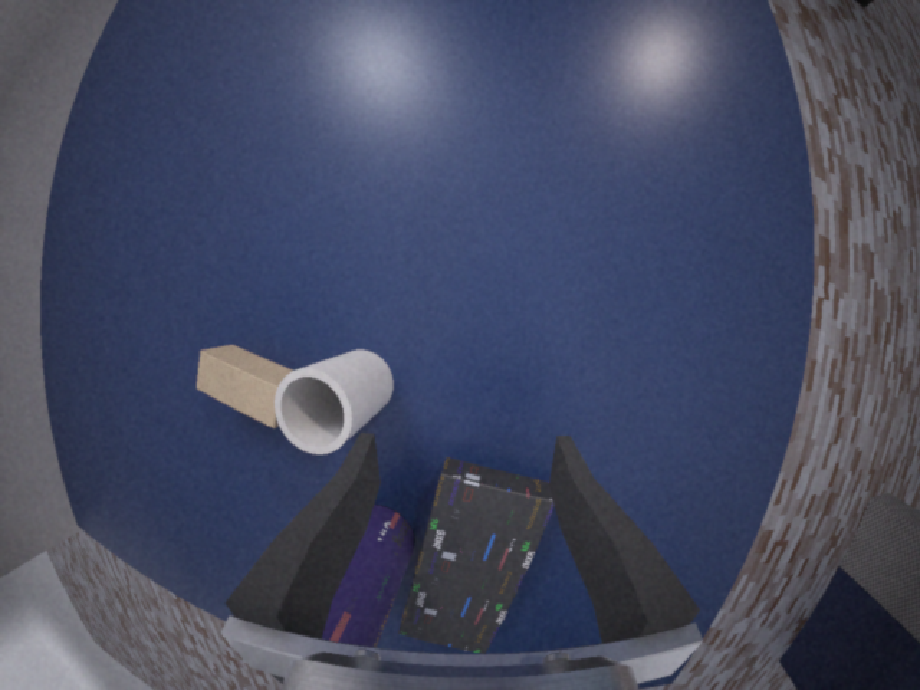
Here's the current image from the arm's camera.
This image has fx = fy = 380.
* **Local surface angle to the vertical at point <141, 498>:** 90 deg
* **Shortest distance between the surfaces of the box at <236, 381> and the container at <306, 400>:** 2 centimeters
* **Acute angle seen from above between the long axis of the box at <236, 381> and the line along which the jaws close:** 17 deg
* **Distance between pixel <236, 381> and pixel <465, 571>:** 19 centimeters
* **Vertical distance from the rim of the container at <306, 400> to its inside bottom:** 7 centimeters
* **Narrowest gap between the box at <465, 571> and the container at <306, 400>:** 5 centimeters
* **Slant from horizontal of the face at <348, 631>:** 90 deg
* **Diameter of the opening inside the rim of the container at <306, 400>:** 3 centimeters
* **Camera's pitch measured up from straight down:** 9 deg
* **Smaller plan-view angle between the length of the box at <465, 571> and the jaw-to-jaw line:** 77 deg
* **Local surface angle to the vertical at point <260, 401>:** 90 deg
